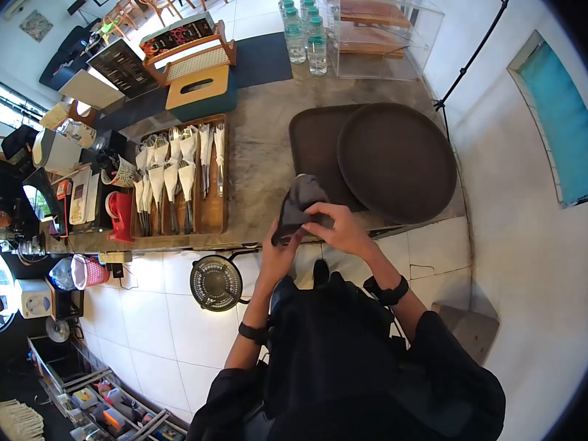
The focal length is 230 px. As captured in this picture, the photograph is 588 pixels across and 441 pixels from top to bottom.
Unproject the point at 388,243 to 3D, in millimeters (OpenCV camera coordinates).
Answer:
(671, 161, 1495)

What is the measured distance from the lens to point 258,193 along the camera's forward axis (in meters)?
0.585

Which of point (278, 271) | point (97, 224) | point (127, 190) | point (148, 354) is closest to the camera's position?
point (278, 271)

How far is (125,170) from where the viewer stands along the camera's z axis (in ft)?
1.837

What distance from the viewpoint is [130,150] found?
0.689 metres

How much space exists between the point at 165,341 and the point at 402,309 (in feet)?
6.643

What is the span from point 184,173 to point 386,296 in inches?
23.10

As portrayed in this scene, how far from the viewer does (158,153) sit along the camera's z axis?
1.916ft

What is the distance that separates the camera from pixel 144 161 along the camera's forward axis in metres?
0.593

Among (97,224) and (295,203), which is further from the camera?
(97,224)

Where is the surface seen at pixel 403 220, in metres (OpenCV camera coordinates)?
(0.288, 0.000, 0.543)

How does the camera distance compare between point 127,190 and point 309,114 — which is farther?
point 127,190

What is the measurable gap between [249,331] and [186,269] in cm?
142.6

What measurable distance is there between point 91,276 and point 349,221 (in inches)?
91.58

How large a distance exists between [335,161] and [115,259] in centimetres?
84.0

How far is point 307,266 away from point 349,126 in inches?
42.37

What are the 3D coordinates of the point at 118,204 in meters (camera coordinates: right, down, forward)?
(-0.559, -0.053, 0.562)

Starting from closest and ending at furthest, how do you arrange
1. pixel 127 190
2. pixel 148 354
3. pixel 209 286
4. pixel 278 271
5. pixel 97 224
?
pixel 278 271 < pixel 97 224 < pixel 127 190 < pixel 209 286 < pixel 148 354

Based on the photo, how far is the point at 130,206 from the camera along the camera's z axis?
0.575 metres

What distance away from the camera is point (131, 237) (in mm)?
576

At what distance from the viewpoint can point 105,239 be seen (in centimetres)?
60.8

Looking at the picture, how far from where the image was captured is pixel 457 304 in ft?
4.697

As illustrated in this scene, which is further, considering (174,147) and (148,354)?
(148,354)
